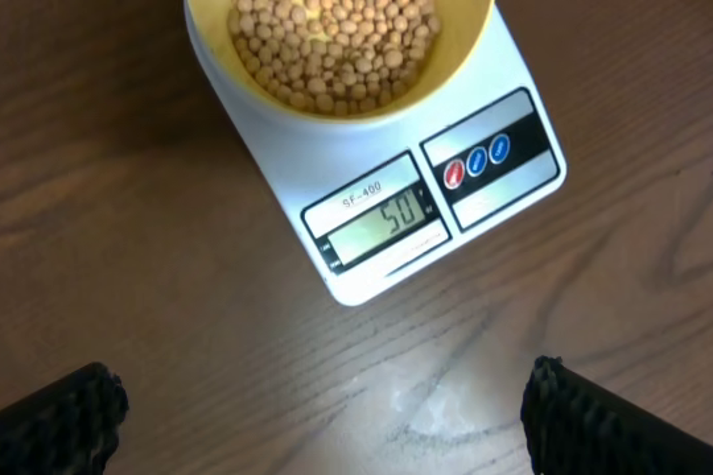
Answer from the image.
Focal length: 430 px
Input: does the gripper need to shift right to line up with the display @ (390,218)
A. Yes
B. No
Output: A
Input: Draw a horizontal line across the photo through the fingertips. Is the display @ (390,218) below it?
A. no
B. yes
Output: A
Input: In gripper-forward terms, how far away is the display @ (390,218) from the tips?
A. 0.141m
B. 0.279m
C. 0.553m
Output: A
